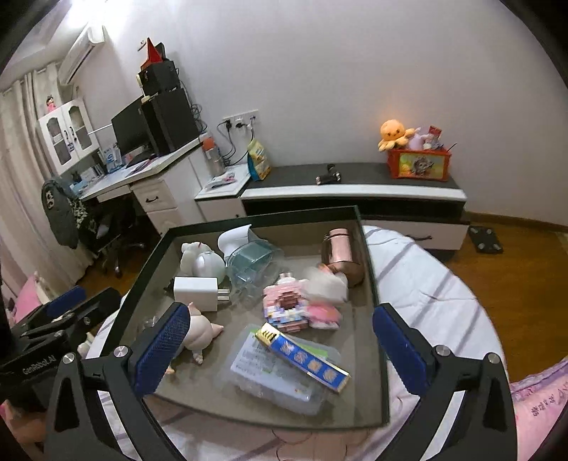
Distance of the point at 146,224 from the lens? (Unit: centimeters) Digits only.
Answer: 204.8
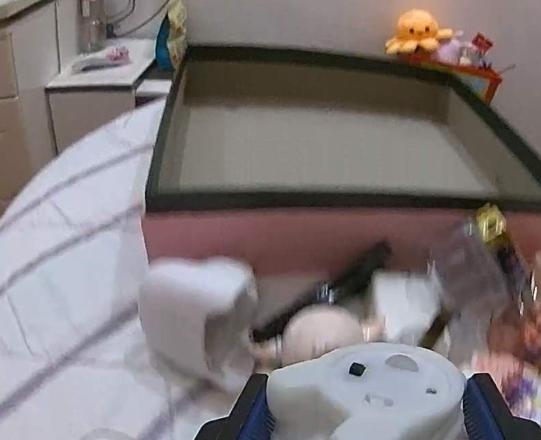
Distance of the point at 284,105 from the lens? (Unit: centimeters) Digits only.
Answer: 39.4
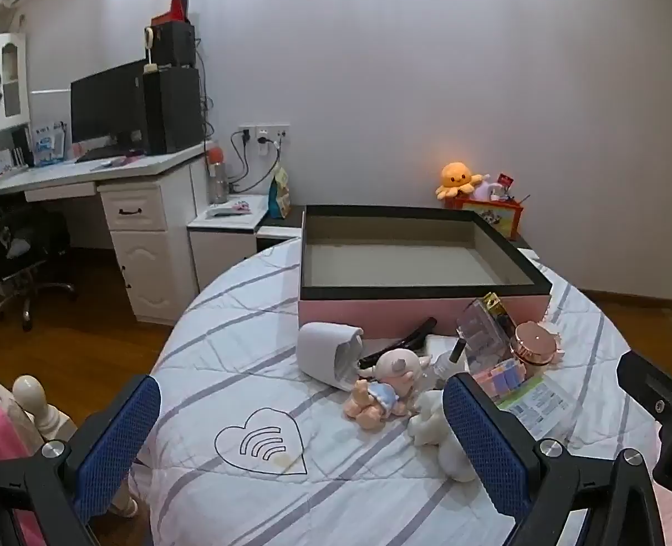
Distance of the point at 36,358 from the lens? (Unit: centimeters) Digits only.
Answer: 107.5
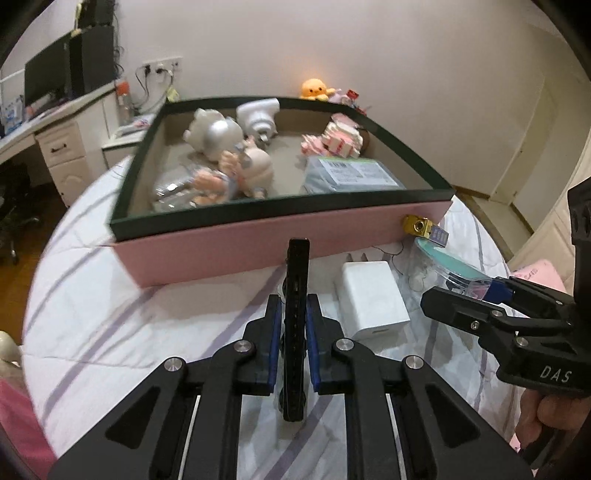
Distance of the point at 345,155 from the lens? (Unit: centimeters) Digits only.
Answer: 21.7
